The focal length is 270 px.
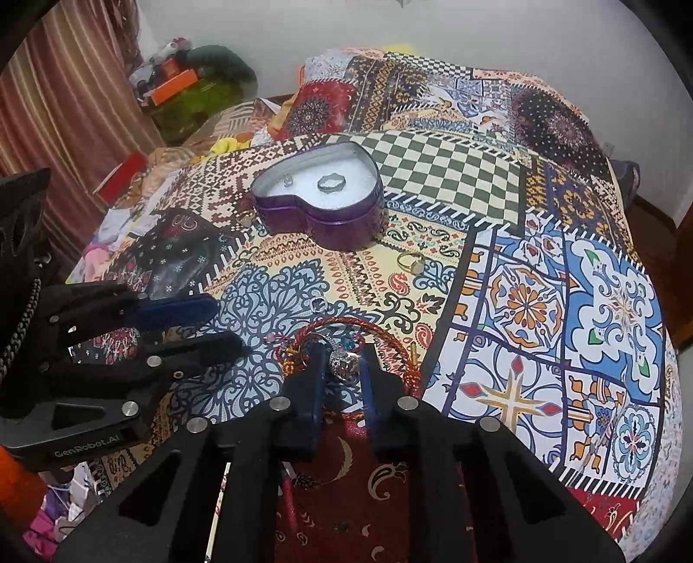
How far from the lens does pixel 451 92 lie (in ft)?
1.367

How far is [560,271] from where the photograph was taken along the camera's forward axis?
148mm

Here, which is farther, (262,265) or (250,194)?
(250,194)

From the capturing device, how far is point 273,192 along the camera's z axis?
0.198 metres

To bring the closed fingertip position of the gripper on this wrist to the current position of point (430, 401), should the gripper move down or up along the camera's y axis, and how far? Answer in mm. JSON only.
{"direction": "down", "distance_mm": 18}

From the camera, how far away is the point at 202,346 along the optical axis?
0.119 m

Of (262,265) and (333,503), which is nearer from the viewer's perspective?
(333,503)

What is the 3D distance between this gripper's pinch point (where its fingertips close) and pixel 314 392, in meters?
0.045

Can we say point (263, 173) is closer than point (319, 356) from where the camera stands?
No

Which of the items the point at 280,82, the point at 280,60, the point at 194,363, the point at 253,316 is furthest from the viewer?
the point at 280,82

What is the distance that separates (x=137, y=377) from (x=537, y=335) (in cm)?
21.1

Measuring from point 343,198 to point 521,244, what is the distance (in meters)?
0.138

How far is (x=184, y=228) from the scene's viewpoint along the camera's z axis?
0.225m

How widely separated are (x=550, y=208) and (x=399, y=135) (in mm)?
170

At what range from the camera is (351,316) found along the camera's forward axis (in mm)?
150

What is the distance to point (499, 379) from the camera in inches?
4.58

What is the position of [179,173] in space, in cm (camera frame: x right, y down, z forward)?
(-24.5, -17.5, 33.4)

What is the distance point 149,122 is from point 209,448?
2.009 meters

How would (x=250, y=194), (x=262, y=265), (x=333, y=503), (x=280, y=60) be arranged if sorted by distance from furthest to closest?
(x=280, y=60) > (x=250, y=194) > (x=262, y=265) > (x=333, y=503)

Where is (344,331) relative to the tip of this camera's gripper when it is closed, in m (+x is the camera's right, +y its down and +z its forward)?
(0.002, -0.012, 0.014)

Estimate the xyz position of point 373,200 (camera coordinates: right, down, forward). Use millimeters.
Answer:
(22, -55, 164)

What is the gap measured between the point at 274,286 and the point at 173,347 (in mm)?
76

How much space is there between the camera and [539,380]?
0.110 meters

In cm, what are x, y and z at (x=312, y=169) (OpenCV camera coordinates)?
(-2.2, -9.6, 20.6)

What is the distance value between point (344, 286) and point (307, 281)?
0.078ft

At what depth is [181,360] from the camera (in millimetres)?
108

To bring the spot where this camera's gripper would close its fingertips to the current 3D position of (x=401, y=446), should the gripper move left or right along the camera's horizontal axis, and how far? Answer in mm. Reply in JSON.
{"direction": "right", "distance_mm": 17}
